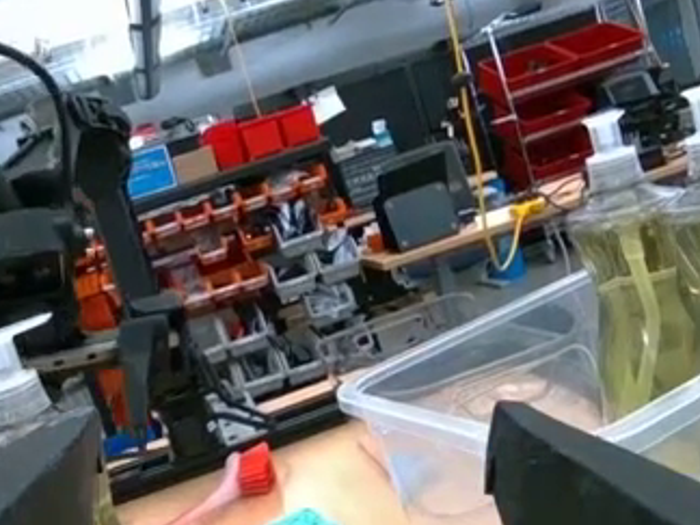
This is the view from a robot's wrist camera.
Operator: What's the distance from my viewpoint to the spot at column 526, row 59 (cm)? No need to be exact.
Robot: 549 centimetres, roughly.
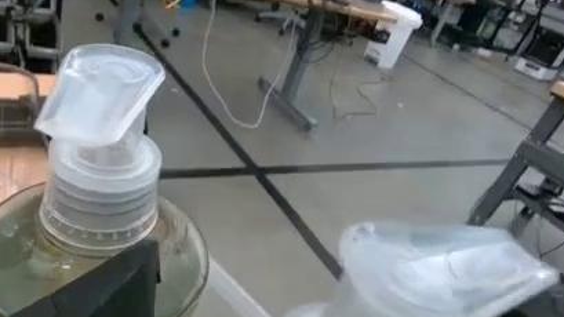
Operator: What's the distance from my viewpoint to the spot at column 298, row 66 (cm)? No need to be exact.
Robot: 297 centimetres, roughly.
